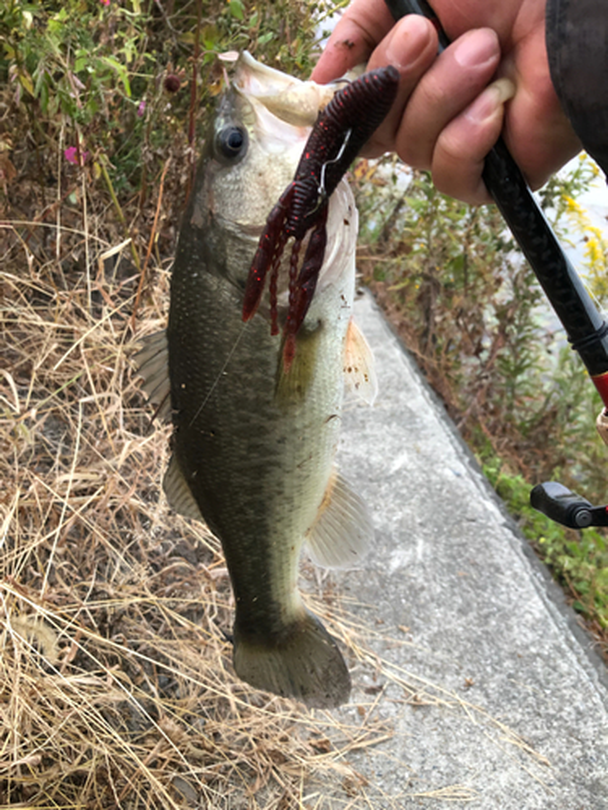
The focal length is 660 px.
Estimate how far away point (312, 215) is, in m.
0.220
